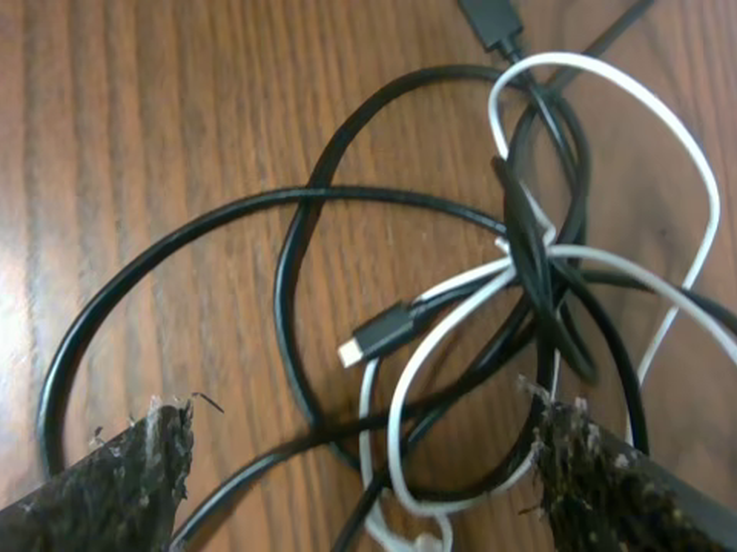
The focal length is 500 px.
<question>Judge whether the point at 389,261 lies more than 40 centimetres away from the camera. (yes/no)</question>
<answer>no</answer>
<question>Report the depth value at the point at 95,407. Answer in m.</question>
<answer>0.151 metres</answer>
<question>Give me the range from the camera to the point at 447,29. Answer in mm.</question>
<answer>194 millimetres</answer>
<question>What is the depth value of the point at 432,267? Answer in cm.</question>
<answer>18.6 centimetres</answer>
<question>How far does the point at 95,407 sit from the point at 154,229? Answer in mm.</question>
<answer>58 millimetres</answer>
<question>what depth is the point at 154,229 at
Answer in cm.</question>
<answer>16.0 centimetres</answer>
